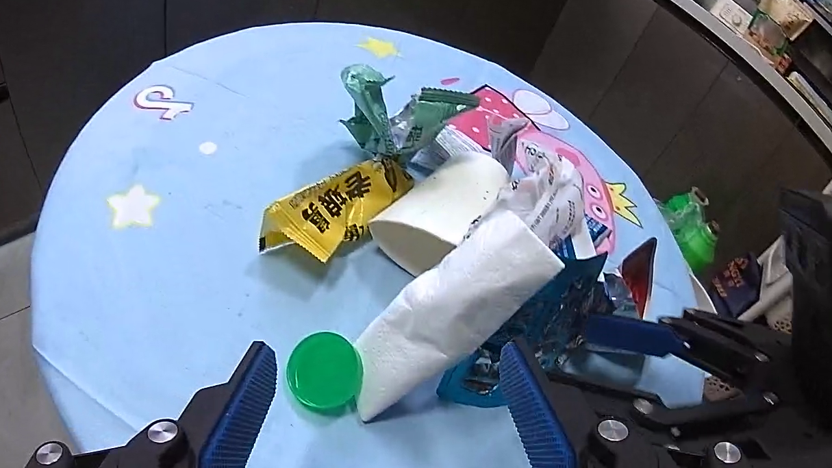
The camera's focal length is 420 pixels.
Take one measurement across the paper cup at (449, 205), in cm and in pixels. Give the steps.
True size ≈ 9.4 cm
Edge pixels: (387, 255), (501, 165)
Apparent size = sqrt((501 - 387)^2 + (255 - 165)^2) = 145 px
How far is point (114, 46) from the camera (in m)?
0.60
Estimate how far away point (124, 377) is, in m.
0.17
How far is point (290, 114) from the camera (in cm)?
32.8
